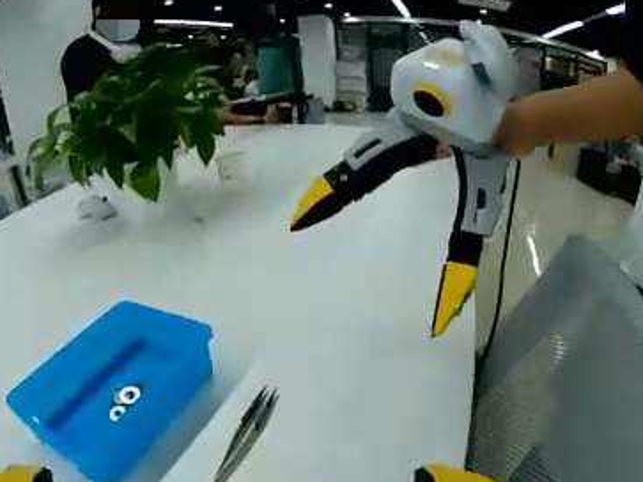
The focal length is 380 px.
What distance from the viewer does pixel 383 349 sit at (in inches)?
14.56

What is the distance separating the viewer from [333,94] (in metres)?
6.313

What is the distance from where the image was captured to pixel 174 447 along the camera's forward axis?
0.249 meters

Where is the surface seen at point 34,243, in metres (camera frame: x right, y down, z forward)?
(-0.606, -0.018, 0.631)

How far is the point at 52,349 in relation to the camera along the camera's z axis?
0.341m

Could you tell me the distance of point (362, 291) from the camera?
18.41 inches

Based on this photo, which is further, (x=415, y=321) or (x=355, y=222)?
(x=355, y=222)

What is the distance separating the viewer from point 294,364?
348 mm

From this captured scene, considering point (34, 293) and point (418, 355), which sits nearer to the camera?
point (418, 355)

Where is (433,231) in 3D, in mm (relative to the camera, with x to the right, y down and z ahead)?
(199, -22, 644)

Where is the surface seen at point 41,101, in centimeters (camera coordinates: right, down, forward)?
(-255.1, -151.1, 270.6)

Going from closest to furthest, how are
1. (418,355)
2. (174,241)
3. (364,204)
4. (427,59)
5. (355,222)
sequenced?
1. (427,59)
2. (418,355)
3. (174,241)
4. (355,222)
5. (364,204)

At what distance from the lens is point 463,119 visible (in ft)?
0.720

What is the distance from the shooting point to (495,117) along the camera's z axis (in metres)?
0.218

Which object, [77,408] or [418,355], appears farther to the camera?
[418,355]

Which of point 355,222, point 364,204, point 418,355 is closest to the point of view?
point 418,355

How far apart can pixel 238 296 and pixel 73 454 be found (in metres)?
0.289

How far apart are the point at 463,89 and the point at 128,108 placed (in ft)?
1.719

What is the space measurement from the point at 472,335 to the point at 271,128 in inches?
60.52

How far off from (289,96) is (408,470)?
1.818 metres

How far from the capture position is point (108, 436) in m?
0.200

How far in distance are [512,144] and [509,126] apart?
1.5cm

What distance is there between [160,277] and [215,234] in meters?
0.150
